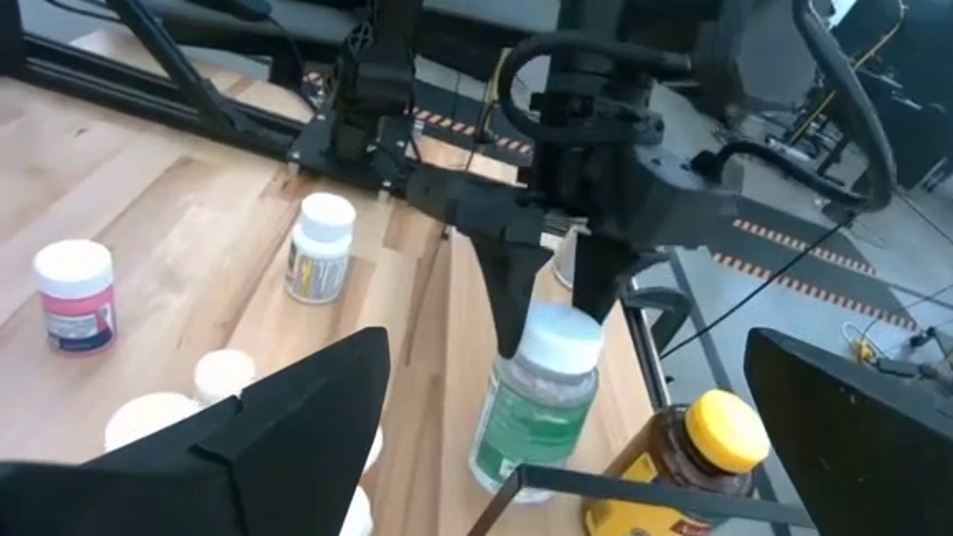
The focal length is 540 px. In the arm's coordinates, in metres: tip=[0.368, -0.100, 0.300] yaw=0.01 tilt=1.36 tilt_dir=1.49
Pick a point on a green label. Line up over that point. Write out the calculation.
Green label: at (536, 409)
Spot straight below the gripper: below the picture
Error right in the picture ≈ 0.057 m
Error up in the picture ≈ 0.119 m
Picture right, in the arm's axes = (cos(yaw), sin(yaw)) = (cos(0.01), sin(0.01)) = (1.000, 0.010)
Picture up, in the arm's axes = (-sin(yaw), cos(yaw)) = (-0.010, 1.000)
Move = error right × picture right + error up × picture up = 0.057 × (1.000, 0.010) + 0.119 × (-0.010, 1.000) = (0.056, 0.120) m
Target = tip + move = (0.368, -0.100) + (0.056, 0.120) = (0.424, 0.020) m
Length of the move = √(0.056² + 0.120²) = 0.132 m
Lined up to begin with (within 0.02 m)? 0.132 ≥ 0.02, so no
